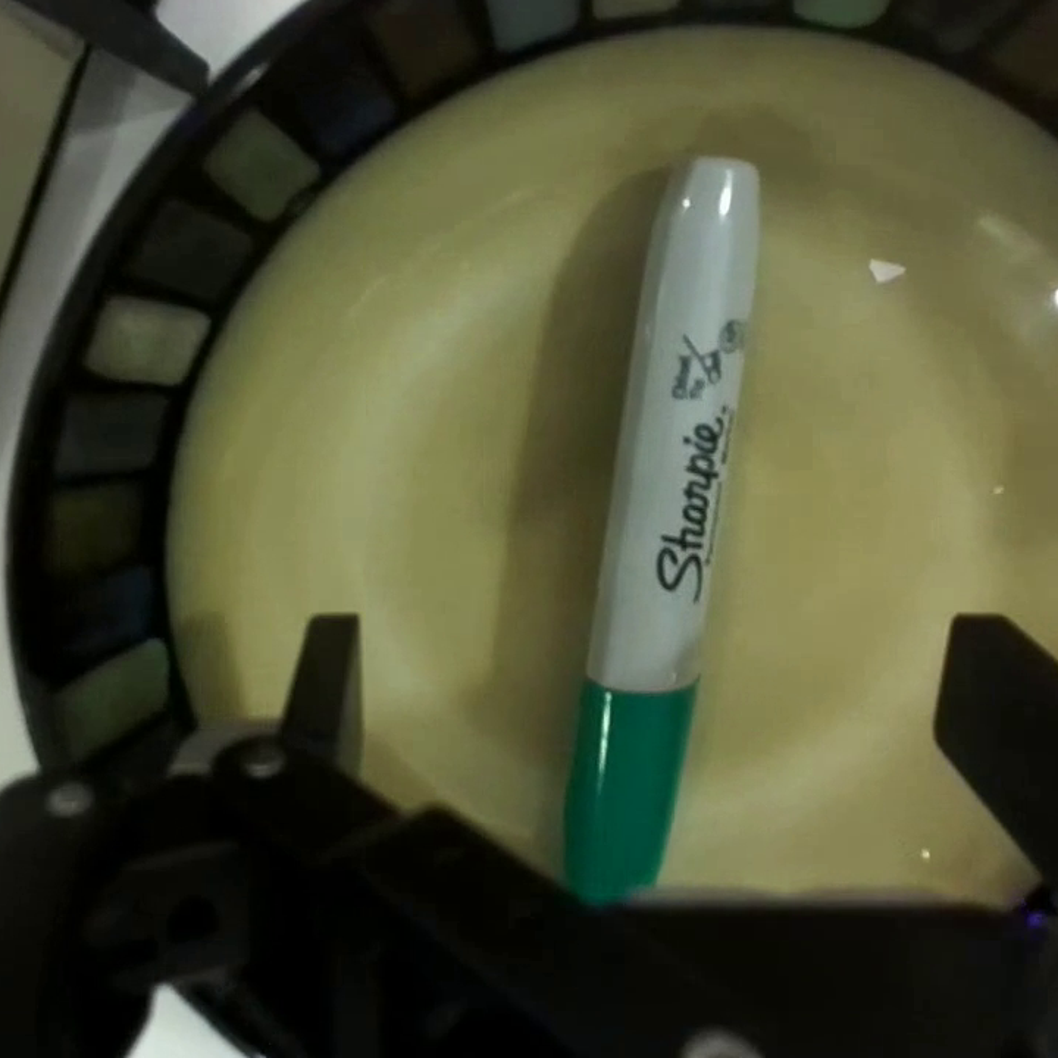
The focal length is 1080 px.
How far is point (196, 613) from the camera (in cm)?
16.5
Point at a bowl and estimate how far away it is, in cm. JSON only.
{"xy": [363, 412], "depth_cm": 17.6}
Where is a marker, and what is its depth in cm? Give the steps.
Location: (666, 529)
Edge pixels: (606, 522), (713, 539)
Apparent span = √((713 - 606)² + (539 - 522)²) = 108 px
Actual span ≈ 1.7 cm
Distance from the camera = focal length · actual span / apparent span = 1080 · 1.7 / 108 = 17.0 cm
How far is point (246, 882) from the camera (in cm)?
11.4
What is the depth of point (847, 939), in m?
0.091
